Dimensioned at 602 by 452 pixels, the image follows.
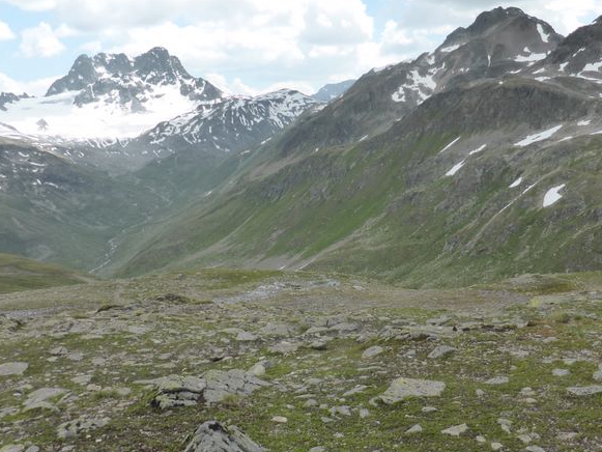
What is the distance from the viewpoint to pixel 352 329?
23.4 m

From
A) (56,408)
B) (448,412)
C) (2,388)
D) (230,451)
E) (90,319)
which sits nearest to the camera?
(230,451)

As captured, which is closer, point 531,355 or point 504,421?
point 504,421

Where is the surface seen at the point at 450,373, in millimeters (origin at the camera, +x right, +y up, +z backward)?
(4001, -3957, -14487)

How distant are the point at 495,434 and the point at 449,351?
6126mm

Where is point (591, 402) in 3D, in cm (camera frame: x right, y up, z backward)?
(637, -389, -1167)

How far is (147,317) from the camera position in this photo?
28.7 metres

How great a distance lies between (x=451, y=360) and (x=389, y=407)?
424 centimetres

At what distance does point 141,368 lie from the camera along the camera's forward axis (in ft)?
59.1

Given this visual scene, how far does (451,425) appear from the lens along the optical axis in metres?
10.9

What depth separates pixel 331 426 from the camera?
37.4 feet

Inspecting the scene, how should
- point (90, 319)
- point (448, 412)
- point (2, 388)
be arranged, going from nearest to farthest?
point (448, 412) < point (2, 388) < point (90, 319)

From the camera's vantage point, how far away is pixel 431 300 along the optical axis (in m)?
43.6

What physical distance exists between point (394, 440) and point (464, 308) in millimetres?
29741

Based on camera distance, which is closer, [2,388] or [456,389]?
[456,389]

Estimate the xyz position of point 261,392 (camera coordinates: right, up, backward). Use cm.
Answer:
(-95, -419, -1401)

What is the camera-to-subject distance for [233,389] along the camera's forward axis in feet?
45.5

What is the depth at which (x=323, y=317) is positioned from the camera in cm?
2760

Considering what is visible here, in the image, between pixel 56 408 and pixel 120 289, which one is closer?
pixel 56 408

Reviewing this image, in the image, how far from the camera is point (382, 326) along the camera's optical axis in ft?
79.0

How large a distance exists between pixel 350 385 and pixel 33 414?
762cm

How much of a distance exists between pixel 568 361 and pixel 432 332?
5.02 metres

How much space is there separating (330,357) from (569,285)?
4196 centimetres
